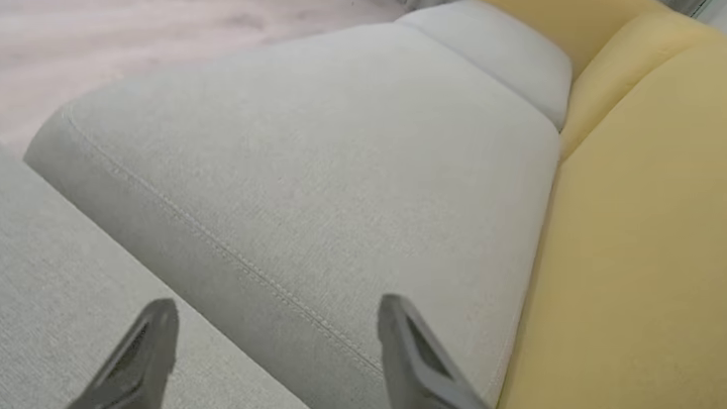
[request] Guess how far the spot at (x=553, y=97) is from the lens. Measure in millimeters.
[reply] The spot at (x=553, y=97) sits about 1621 millimetres away.
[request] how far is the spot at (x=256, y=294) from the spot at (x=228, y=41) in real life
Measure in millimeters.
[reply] About 1461 millimetres.
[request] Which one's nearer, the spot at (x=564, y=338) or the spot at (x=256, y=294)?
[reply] the spot at (x=256, y=294)
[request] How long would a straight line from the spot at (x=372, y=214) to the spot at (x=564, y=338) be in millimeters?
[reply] Close to 228 millimetres.
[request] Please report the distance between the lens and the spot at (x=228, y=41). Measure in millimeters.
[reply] It's roughly 1709 millimetres from the lens.
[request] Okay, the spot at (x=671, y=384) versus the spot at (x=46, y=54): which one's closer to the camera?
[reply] The spot at (x=671, y=384), I think.
